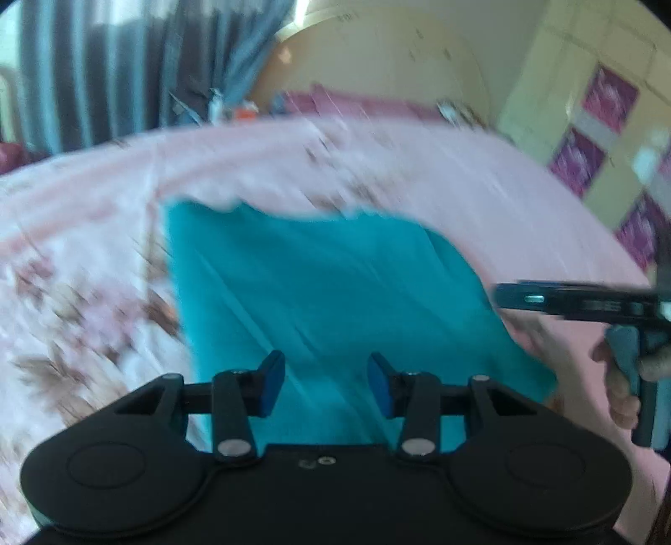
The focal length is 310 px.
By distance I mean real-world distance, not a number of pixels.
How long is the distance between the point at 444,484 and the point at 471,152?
0.674 metres

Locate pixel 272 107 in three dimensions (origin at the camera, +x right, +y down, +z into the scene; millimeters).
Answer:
(-268, -853, 1315)

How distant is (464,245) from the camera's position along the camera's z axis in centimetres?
34.9

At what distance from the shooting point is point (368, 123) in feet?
1.741

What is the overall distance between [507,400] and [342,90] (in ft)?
5.585

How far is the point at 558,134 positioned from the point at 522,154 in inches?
68.29

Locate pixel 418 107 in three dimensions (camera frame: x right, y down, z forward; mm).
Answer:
(544, -1072, 1616)

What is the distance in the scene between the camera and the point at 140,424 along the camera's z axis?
6.0cm

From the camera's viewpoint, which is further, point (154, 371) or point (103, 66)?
point (103, 66)

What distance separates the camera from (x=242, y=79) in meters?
1.137

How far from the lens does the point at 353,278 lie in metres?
0.254

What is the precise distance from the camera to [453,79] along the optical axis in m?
1.568

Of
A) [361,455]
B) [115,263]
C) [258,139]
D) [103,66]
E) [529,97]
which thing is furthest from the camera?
[529,97]

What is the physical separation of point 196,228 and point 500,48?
2.424 m

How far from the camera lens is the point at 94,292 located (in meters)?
0.205

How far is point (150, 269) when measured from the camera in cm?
23.2

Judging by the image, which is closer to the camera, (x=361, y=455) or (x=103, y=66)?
(x=361, y=455)

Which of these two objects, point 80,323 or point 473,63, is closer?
point 80,323

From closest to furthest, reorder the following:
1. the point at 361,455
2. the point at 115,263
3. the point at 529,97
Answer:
1. the point at 361,455
2. the point at 115,263
3. the point at 529,97

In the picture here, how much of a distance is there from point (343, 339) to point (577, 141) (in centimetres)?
247.2

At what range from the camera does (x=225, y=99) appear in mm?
1166

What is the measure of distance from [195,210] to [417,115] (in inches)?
65.83

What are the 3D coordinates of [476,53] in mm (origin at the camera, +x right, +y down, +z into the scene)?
(971, -1519, 1455)
